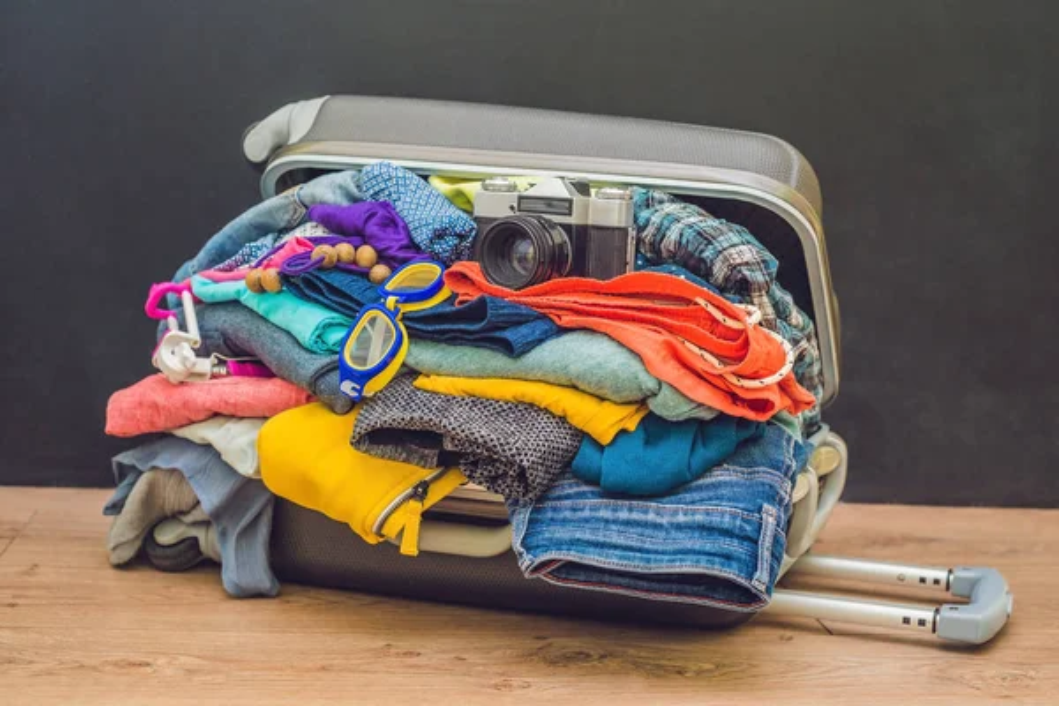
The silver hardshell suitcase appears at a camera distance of 1.80 meters.
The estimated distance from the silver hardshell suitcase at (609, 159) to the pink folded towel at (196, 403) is 0.42 meters.
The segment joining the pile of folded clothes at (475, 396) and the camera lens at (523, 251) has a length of 0.14 meters.
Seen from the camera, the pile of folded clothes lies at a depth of 1.67 meters.
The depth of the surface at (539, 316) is 1.69 meters.
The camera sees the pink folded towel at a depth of 1.80 meters.
